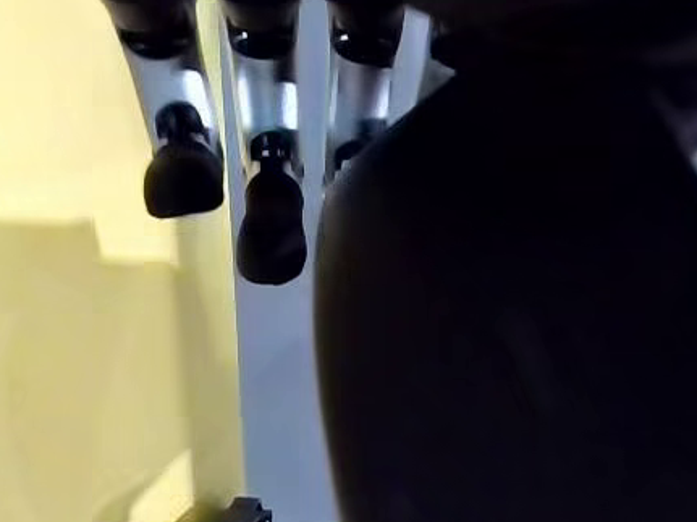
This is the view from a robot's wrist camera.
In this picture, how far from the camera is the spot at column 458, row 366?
It's about 71 mm away.

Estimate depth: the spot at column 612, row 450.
It's roughly 61 mm from the lens.

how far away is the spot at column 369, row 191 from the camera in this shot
Somewhere near 80 mm.

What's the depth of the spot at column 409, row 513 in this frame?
72 mm.

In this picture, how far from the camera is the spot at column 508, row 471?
Estimated at 66 mm.

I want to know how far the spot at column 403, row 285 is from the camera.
Depth: 76 mm.

